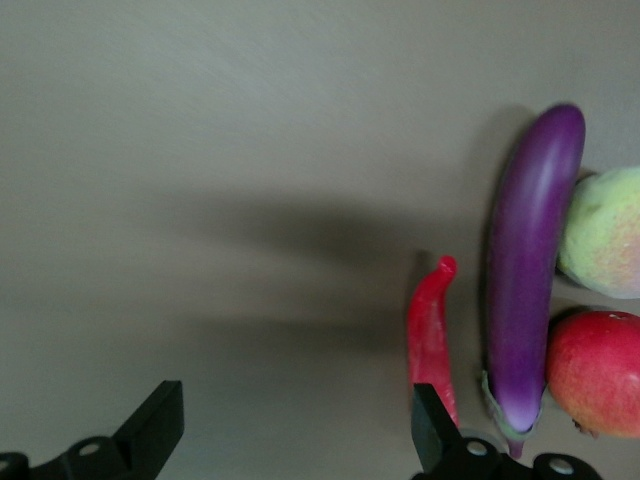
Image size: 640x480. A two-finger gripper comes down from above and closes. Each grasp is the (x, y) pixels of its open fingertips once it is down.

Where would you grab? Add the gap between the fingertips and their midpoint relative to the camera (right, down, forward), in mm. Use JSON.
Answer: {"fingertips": [[390, 339], [457, 326]], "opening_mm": 48, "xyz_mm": [70, 62, 269]}

